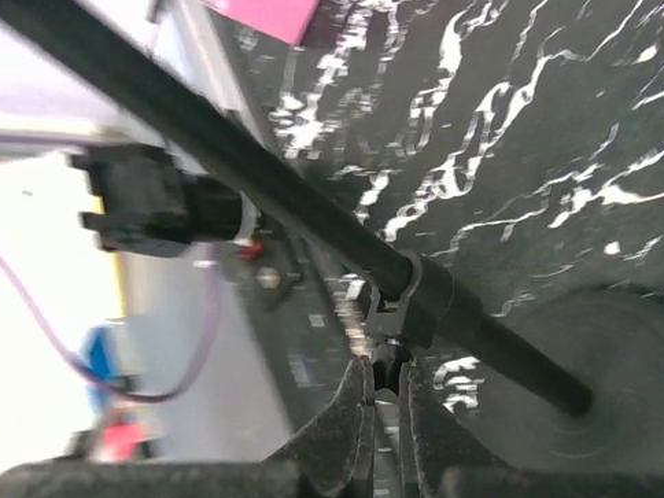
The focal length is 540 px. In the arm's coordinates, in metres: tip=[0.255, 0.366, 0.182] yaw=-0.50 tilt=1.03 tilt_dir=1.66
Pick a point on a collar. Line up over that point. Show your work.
Collar: pixel (416, 302)
Spot straight below the gripper: (481, 352)
Error right in the image: about 0.006 m (as if seen from straight overhead; perspective puts the point's pixel left of the landing spot)
Error up in the image: about 0.019 m
Image right, in the arm's axes = (cos(yaw), sin(yaw)) = (cos(-0.50), sin(-0.50)) = (0.878, -0.479)
Image up, in the arm's axes = (-sin(yaw), cos(yaw)) = (0.479, 0.878)
Move = error right * image right + error up * image up = 0.006 * (0.878, -0.479) + 0.019 * (0.479, 0.878) = (0.014, 0.014) m
Goal = tip + move = (0.255, 0.366) + (0.014, 0.014) = (0.269, 0.380) m
Length of the move = sqrt(0.014^2 + 0.014^2) = 0.01980 m
Lined up before the move (within 0.02 m)? 0.01980 < 0.02, so yes
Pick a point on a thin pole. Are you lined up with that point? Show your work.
Thin pole: pixel (217, 155)
Spot straight below the gripper: (481, 352)
Error right in the image: about -0.002 m
Error up in the image: about 0.052 m
Image right, in the arm's axes = (cos(yaw), sin(yaw)) = (cos(-0.50), sin(-0.50)) = (0.878, -0.479)
Image up, in the arm's axes = (-sin(yaw), cos(yaw)) = (0.479, 0.878)
Move = error right * image right + error up * image up = -0.002 * (0.878, -0.479) + 0.052 * (0.479, 0.878) = (0.023, 0.047) m
Goal = tip + move = (0.255, 0.366) + (0.023, 0.047) = (0.278, 0.413) m
Length of the move = sqrt(0.023^2 + 0.047^2) = 0.052 m
Lined up (within 0.02 m)? 0.052 >= 0.02, so no
